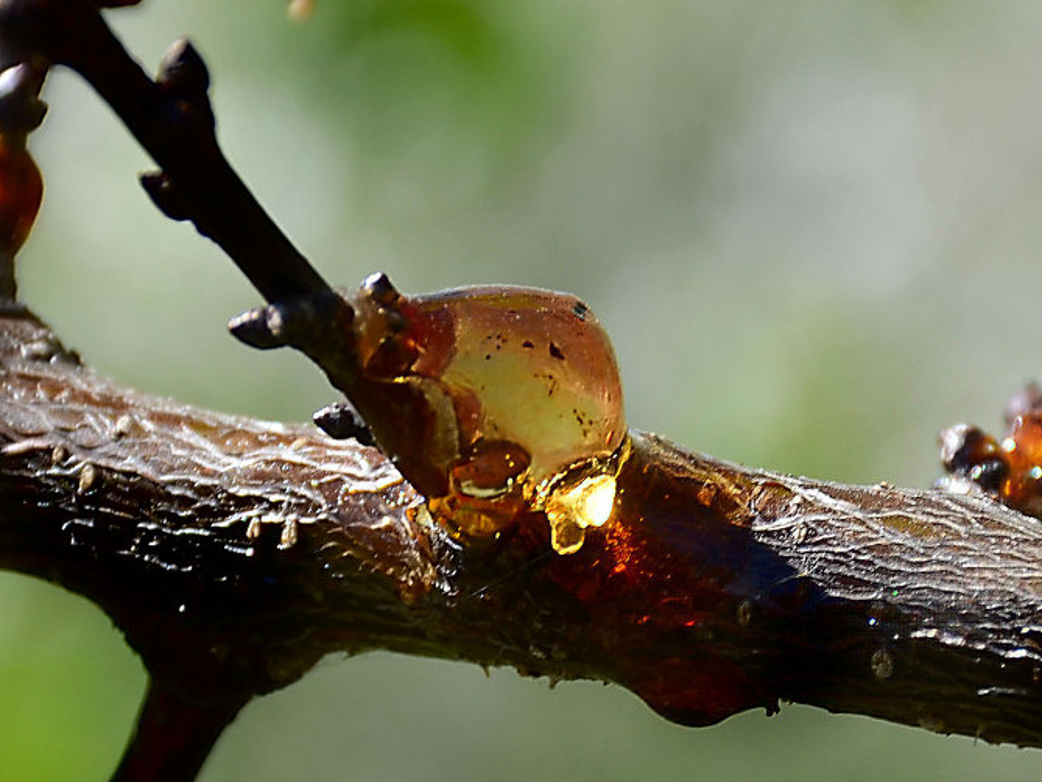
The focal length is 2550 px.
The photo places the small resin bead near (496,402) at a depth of 10.0 cm.
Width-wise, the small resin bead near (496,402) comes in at 1.3 cm.
